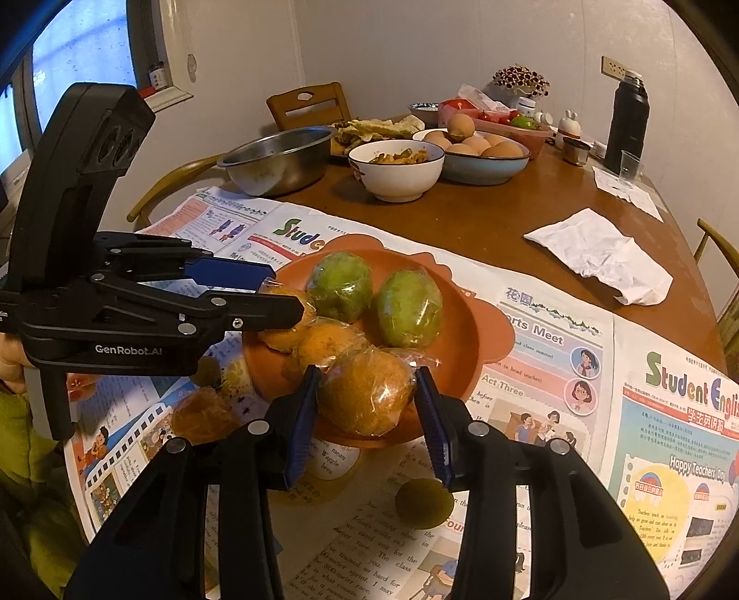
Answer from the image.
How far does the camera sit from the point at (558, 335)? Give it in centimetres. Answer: Its depth is about 17.1 centimetres.
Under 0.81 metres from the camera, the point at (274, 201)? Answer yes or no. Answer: Yes
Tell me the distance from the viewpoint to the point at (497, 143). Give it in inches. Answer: I'd say 14.1 inches.
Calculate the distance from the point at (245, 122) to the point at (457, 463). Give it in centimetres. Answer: roughly 132.1 centimetres
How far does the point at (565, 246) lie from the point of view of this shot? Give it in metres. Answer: About 0.239 metres from the camera.
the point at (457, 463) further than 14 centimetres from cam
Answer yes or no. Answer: No
